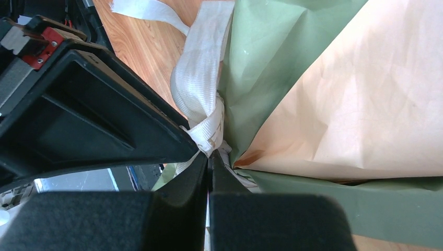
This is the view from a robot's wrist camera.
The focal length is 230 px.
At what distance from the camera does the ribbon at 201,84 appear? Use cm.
12.4
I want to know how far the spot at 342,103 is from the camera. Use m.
0.086
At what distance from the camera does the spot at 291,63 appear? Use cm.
11.2
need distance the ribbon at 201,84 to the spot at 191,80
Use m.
0.007
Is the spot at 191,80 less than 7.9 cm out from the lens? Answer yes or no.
no
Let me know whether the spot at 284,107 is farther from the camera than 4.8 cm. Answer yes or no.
yes
